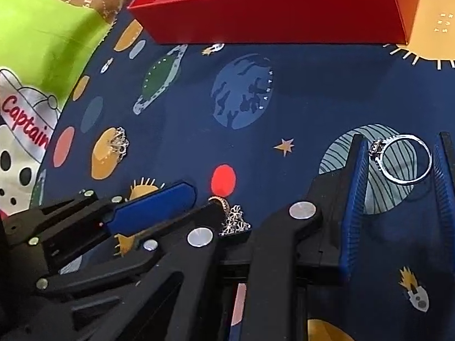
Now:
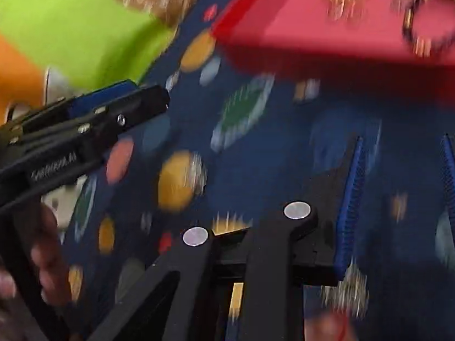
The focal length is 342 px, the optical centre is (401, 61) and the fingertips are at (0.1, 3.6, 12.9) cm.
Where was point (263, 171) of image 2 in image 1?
[172, 128]
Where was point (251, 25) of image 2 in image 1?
out of view
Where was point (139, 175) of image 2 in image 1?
[78, 156]
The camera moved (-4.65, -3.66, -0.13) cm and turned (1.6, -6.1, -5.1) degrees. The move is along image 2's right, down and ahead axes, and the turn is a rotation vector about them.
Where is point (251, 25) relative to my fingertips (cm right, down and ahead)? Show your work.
Same point in image 1: out of view, so can't triangulate
Depth by eye ≈ 29.0 cm
Right of the camera ≈ -13.8 cm
Down from the camera ≈ -3.4 cm
Offset = (right, down, depth) − fingertips = (-13.8, -3.4, 29.0) − (0.1, 3.6, 12.9) = (-13.9, -7.0, 16.1) cm
Between the fingers? no
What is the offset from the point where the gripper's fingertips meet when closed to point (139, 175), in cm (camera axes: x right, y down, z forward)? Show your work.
Same point in image 1: (78, 156)
Lens distortion: too large to triangulate
Depth by eye ≈ 22.8 cm
Right of the camera ≈ -23.7 cm
Down from the camera ≈ 10.3 cm
Offset = (right, down, depth) − fingertips = (-23.7, 10.3, 22.8) − (0.1, 3.6, 12.9) = (-23.8, 6.7, 9.9) cm
Between the fingers? no
